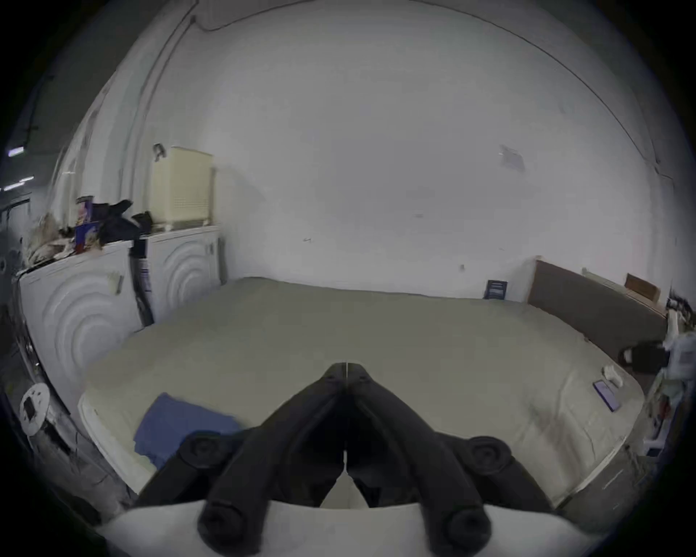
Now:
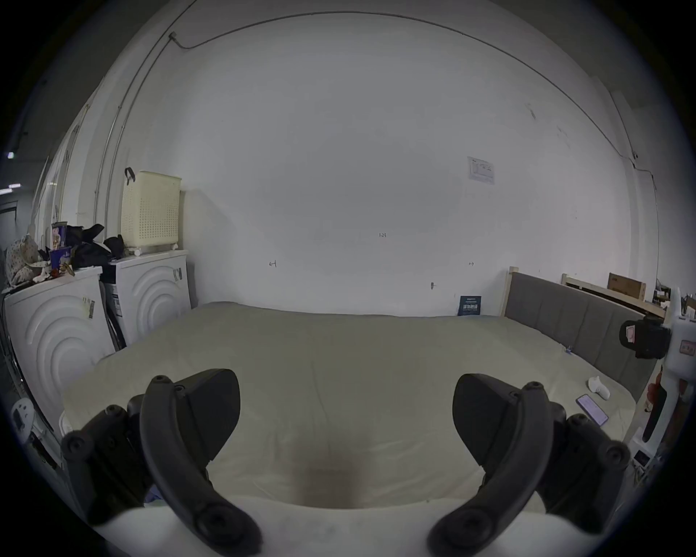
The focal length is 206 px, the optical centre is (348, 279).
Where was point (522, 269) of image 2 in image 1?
[546, 258]
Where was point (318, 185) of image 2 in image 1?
[354, 165]
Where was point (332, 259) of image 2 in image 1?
[367, 237]
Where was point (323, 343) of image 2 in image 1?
[362, 317]
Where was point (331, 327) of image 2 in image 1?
[367, 302]
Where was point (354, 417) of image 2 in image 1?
[402, 384]
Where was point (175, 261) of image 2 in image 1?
[206, 236]
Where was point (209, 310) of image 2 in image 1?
[241, 286]
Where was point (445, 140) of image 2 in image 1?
[477, 128]
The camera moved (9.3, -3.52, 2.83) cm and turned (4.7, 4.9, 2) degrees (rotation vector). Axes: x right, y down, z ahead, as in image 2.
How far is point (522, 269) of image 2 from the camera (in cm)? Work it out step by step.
In image 1: (546, 258)
Lens distortion: too large to triangulate
Depth ≈ 116.7 cm
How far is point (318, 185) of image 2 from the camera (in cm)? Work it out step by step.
In image 1: (354, 165)
Lens distortion: too large to triangulate
Depth ≈ 108.9 cm
